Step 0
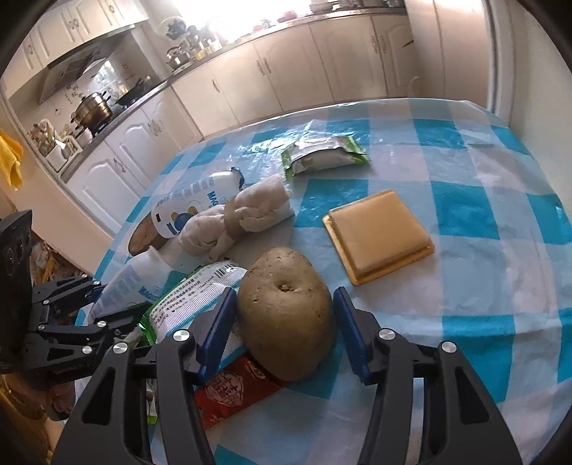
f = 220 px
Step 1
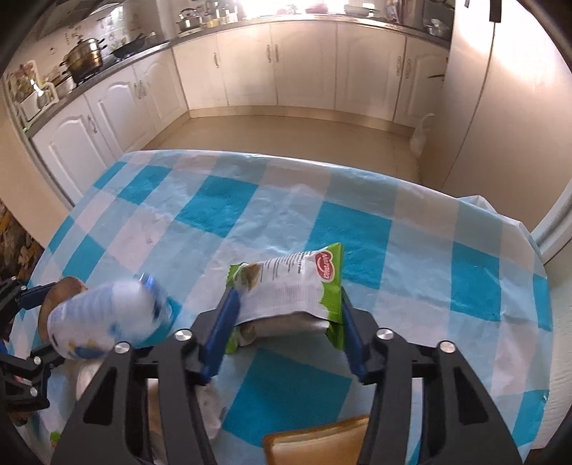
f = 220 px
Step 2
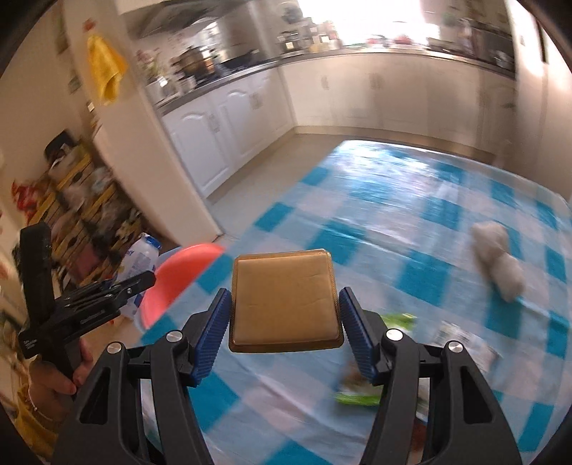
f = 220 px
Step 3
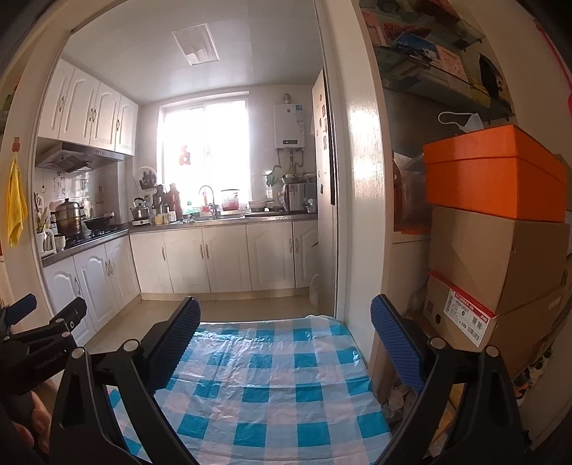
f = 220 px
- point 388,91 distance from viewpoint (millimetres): 524
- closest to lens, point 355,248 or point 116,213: point 355,248
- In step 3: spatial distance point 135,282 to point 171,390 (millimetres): 2015
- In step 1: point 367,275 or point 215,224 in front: point 367,275
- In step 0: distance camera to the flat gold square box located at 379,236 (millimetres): 135
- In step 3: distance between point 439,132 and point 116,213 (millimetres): 2828
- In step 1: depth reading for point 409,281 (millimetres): 128
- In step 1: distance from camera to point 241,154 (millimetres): 205
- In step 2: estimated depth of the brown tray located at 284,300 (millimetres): 114
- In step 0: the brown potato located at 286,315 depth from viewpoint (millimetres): 98
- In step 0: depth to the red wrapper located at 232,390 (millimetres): 101
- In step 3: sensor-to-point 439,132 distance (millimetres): 557
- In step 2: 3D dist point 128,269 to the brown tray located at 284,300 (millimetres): 186
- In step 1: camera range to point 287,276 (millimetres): 107
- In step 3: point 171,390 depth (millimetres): 358
